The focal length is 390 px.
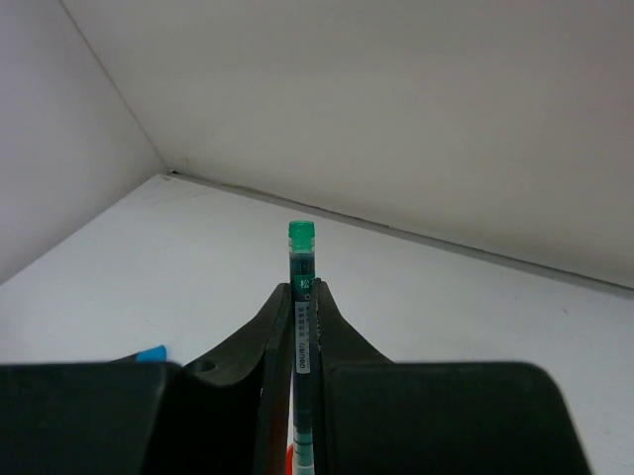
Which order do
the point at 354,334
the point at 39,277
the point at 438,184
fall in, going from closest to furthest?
the point at 354,334
the point at 438,184
the point at 39,277

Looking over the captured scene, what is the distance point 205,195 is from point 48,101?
0.358m

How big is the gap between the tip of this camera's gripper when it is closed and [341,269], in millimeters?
370

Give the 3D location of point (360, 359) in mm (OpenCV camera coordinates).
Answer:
(8, 23, 77)

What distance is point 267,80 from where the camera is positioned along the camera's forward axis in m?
0.524

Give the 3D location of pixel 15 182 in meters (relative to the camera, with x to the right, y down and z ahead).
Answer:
(-0.587, -0.112, 0.748)

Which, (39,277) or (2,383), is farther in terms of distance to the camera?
(39,277)

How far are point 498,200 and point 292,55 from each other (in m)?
0.293

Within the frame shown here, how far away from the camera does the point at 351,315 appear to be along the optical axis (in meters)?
0.457

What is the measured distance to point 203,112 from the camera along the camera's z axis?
0.679 m

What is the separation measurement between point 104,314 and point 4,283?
0.318 meters

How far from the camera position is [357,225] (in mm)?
587

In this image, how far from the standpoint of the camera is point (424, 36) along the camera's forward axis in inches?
14.03

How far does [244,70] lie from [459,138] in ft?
1.021

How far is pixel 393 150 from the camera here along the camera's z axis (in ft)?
1.549

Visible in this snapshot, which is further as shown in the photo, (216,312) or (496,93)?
(216,312)

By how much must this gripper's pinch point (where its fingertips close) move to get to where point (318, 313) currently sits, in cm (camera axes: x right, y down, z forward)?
(0.5, 0.1, -4.1)

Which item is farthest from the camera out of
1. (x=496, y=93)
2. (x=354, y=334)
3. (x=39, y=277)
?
(x=39, y=277)

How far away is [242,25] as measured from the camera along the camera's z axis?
0.485 metres

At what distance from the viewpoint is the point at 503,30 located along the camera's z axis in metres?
0.314

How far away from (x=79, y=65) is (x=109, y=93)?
7.2 cm

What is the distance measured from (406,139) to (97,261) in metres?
0.581

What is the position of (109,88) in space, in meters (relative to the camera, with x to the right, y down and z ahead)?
(-0.452, -0.327, 0.835)

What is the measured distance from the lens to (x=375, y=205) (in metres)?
0.561

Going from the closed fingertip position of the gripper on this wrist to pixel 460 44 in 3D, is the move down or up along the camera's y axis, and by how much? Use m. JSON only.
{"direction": "up", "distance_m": 0.192}

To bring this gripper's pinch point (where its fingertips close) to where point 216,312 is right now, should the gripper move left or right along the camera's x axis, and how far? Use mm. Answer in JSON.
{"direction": "left", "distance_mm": 131}

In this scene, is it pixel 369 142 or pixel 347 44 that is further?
pixel 369 142
